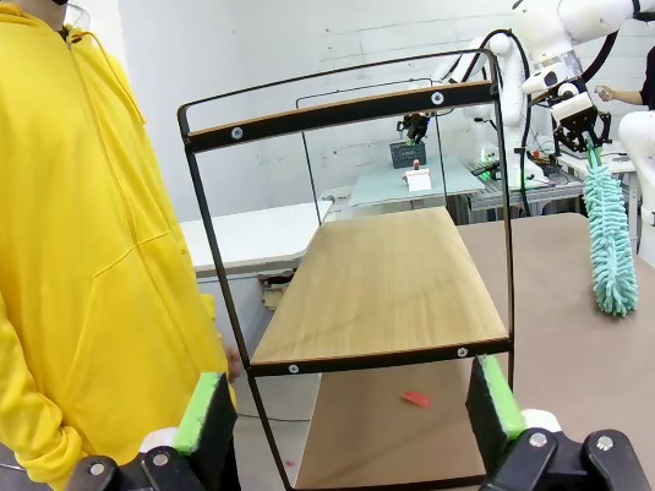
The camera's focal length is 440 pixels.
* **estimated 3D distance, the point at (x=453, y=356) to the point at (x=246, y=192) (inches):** 114.6
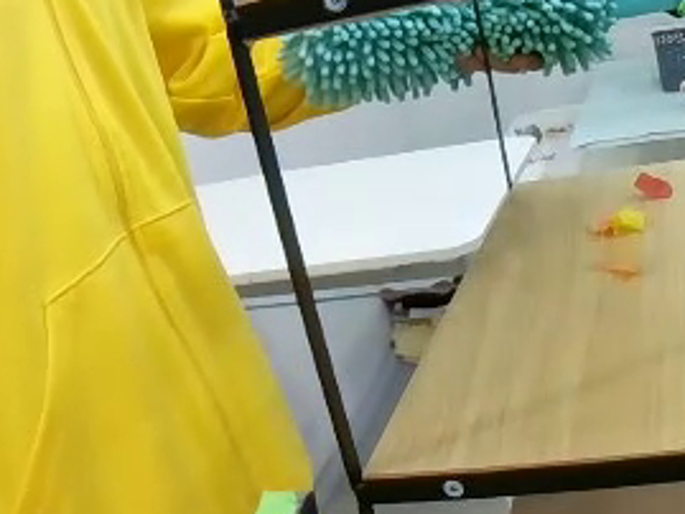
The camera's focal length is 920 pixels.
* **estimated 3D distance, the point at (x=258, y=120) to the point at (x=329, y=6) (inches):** 1.8
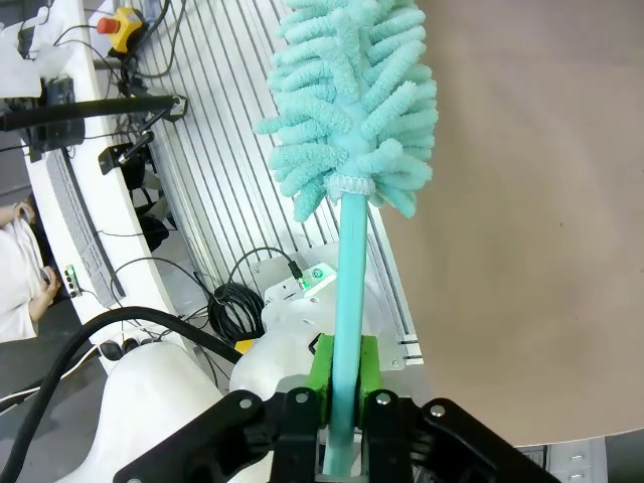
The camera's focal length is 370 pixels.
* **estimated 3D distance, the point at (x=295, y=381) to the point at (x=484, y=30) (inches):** 12.3
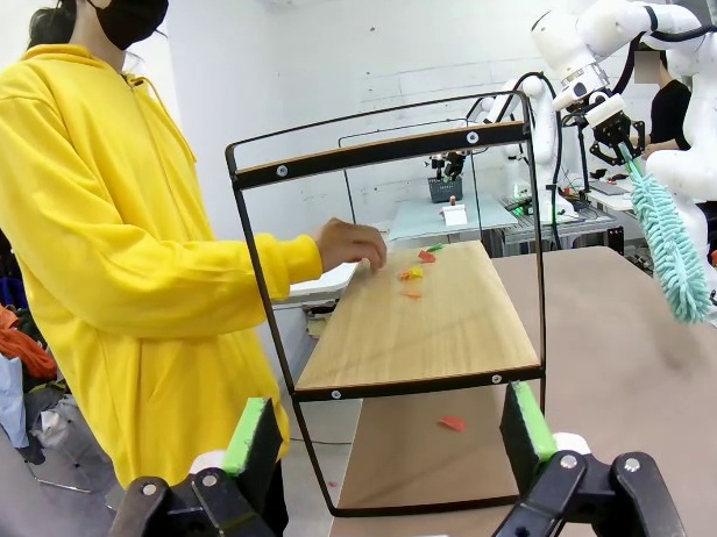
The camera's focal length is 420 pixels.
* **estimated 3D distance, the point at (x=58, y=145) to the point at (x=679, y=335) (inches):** 34.0
